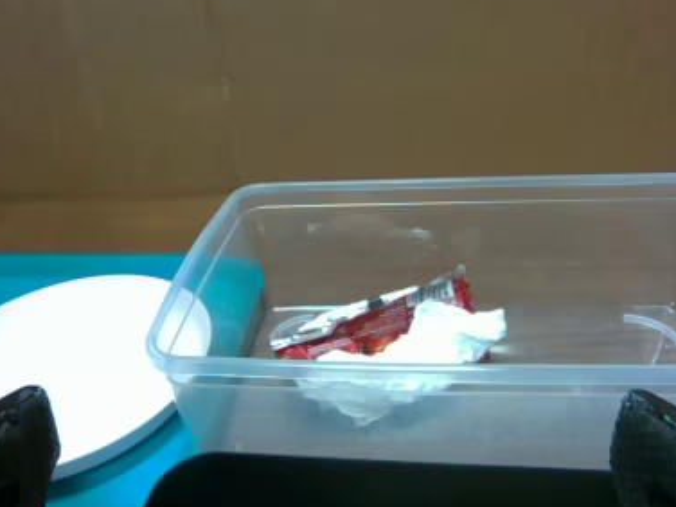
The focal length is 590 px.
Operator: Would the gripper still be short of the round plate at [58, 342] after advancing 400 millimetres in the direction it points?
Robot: no
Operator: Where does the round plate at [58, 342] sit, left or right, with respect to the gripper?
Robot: Confirmed: left.
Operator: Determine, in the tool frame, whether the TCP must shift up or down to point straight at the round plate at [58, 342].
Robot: It's down.
